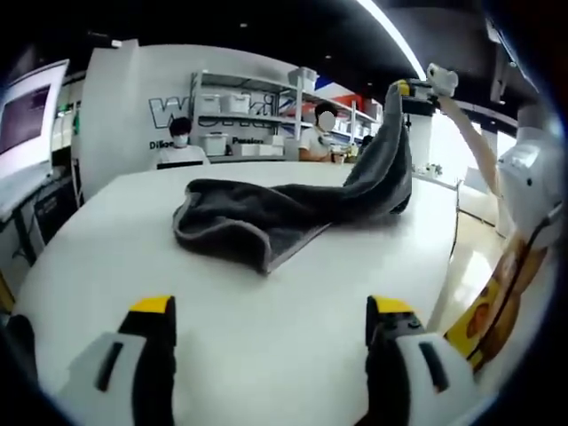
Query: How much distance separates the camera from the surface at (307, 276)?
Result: About 20.2cm
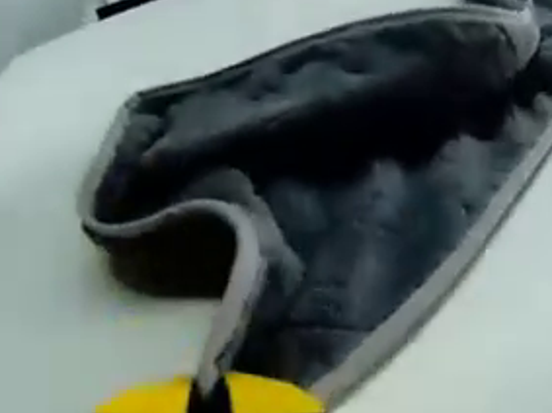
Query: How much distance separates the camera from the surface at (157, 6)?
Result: About 88.0cm
